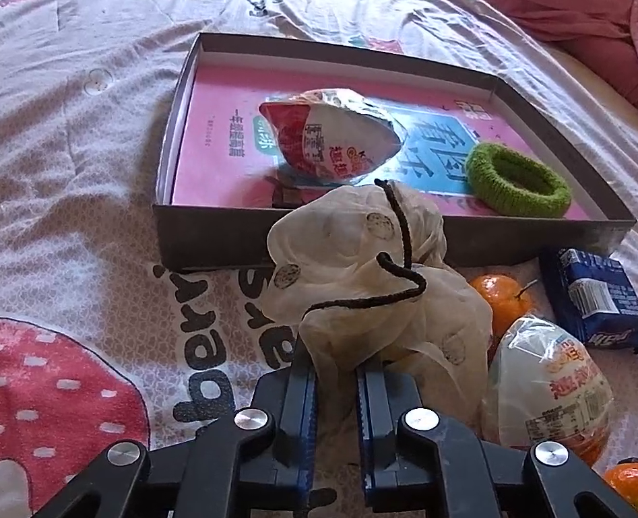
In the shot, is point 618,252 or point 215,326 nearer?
point 215,326

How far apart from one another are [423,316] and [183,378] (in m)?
0.088

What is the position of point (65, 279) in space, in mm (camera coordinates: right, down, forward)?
(-114, 11, 162)

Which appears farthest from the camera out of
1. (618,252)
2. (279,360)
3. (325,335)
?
(618,252)

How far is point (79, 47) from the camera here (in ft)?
0.979

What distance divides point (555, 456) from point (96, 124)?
0.284m

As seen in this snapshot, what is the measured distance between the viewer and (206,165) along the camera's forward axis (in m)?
0.226

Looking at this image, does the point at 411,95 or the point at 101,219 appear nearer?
the point at 101,219

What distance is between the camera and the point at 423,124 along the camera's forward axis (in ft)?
1.031

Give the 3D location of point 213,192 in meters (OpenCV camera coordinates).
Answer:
(-0.056, -0.034, 0.212)

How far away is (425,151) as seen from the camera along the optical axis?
0.929ft

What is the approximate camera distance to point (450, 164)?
0.917 ft

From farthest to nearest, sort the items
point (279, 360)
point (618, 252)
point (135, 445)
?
point (618, 252)
point (279, 360)
point (135, 445)

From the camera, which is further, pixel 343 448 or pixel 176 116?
pixel 176 116

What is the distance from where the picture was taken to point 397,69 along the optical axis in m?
0.354

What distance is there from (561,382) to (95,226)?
8.23 inches

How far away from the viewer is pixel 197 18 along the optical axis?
384 millimetres

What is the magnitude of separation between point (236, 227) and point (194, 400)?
0.234ft

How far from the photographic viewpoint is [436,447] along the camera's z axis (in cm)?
7.0

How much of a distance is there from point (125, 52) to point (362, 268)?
308mm

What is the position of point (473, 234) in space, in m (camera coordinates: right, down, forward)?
(0.077, -0.012, 0.197)

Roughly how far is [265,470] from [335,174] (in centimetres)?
16.5

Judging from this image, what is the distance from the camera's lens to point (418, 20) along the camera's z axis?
0.530m
